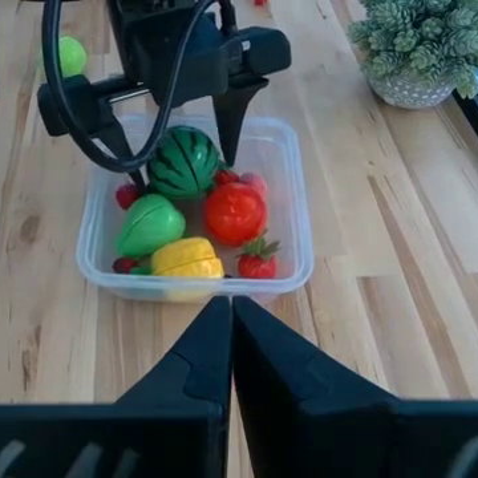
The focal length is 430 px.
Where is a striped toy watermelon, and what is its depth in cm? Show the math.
Pixel: (185, 158)
Edges: (169, 198), (203, 133)
Span in pixels = √((203 − 169)² + (198 − 133)²) = 73 px
Physical span ≈ 6.1 cm
Depth = focal length × physical span ÷ span in pixels = 430 × 6.1 ÷ 73 = 35.9 cm
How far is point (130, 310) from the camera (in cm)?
35.4
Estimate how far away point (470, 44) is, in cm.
38.5
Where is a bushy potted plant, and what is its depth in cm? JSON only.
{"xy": [424, 48], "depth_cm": 40.3}
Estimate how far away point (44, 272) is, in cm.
37.2
